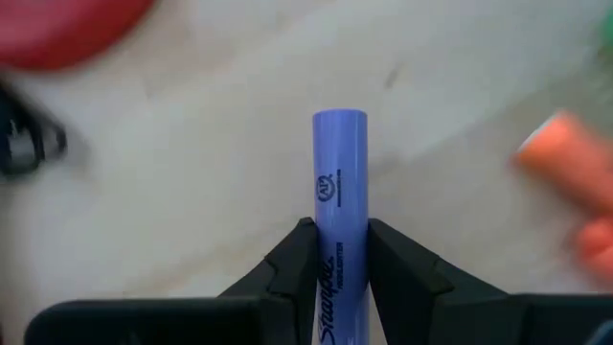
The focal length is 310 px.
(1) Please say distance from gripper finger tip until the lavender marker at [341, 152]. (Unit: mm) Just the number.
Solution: 31
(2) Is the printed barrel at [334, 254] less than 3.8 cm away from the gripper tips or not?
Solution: Yes.
